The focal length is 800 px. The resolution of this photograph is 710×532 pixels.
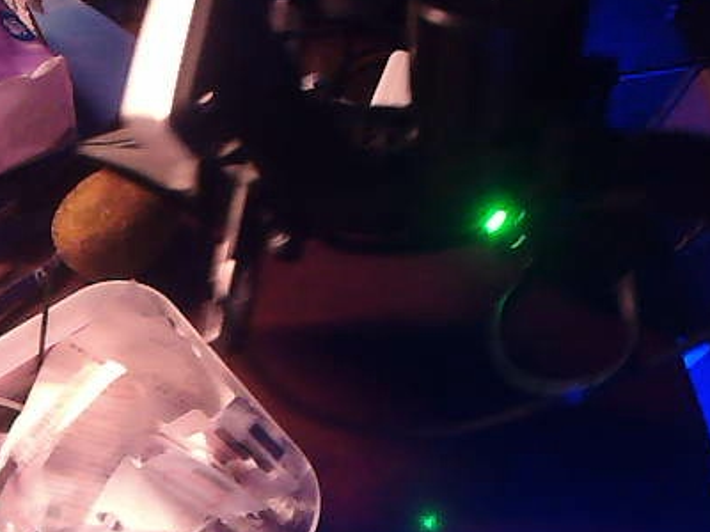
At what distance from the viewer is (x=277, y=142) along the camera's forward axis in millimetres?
327

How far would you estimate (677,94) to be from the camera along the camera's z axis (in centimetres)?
63.2

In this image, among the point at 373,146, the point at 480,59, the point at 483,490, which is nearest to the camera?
the point at 480,59

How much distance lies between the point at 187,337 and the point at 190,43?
125mm

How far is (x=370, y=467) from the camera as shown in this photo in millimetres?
426

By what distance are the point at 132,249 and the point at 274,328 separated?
0.09 m

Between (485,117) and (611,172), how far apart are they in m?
0.06

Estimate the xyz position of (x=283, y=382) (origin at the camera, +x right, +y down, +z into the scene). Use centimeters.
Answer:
(-4.0, 6.4, 44.2)

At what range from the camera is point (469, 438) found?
44.7 centimetres

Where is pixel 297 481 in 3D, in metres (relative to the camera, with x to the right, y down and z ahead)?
(-0.023, 0.087, 0.323)

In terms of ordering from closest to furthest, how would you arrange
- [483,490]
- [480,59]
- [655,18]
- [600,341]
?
[480,59] → [483,490] → [600,341] → [655,18]

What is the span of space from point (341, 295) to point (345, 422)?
8.1 centimetres

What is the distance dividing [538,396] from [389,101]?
214mm

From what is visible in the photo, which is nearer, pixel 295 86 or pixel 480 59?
pixel 480 59

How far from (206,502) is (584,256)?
0.561ft

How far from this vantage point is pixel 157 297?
341mm

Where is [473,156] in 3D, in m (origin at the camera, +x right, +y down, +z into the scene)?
(0.044, -0.041, 0.304)

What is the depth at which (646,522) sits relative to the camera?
1.448 ft

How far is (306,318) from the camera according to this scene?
467 millimetres

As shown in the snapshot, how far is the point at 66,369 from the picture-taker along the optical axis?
0.33m

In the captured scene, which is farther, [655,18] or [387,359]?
[655,18]

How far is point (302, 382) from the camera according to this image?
0.45 meters

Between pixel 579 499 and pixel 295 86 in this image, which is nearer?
pixel 295 86
